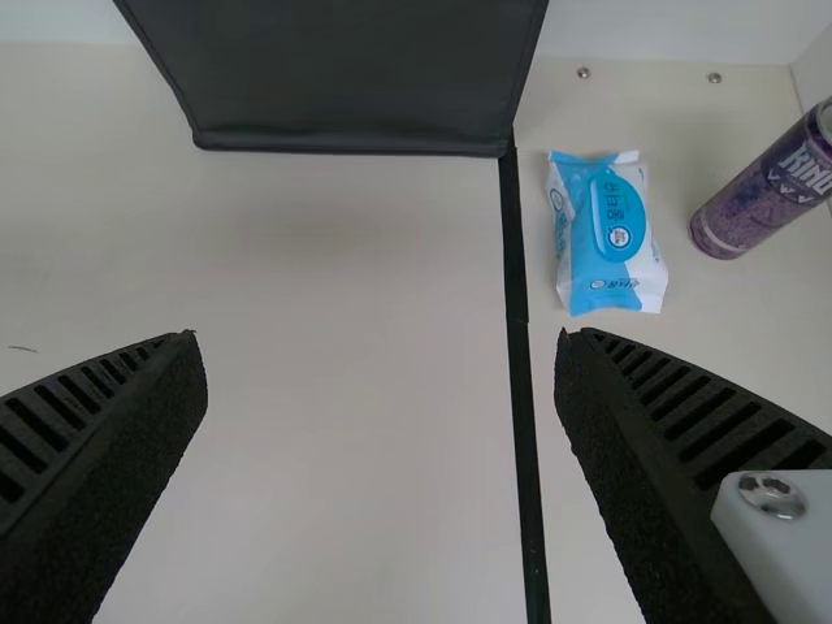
Query: will need to grip the blue-and-white plastic wet wipes pack at (611,267), how wide is it
Use meters. Answer in a sentence.
Result: My estimate is 0.08 m.
Query: Before I go further, how long is the blue-and-white plastic wet wipes pack at (611,267)? Use meters. Answer in a sentence.
Result: I'd put the blue-and-white plastic wet wipes pack at (611,267) at 0.13 m.
Query: need distance the blue-and-white plastic wet wipes pack at (611,267) to the purple can at (787,181)
Use meters. Tell me briefly.
Result: Close to 0.13 m.
Query: What distance is the blue-and-white plastic wet wipes pack at (611,267) from the camera at? Use meters. Tell me briefly.
Result: About 0.41 m.
Query: What's the distance to the black strip at (536,577) from the camera position? Use meters. Answer in a sentence.
Result: The depth is 0.38 m.
